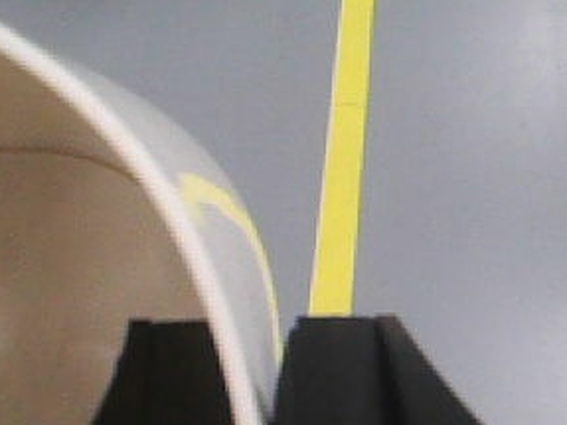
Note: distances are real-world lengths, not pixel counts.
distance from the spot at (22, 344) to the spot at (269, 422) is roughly 0.11 m
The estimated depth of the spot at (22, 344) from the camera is 0.19 m.
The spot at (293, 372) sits 0.11 m from the camera.
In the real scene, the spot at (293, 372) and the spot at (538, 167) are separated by 1.33 m, point to point.
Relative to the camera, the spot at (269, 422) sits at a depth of 0.10 m.
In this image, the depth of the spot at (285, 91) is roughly 1.49 m.
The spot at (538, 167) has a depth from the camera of 1.38 m.
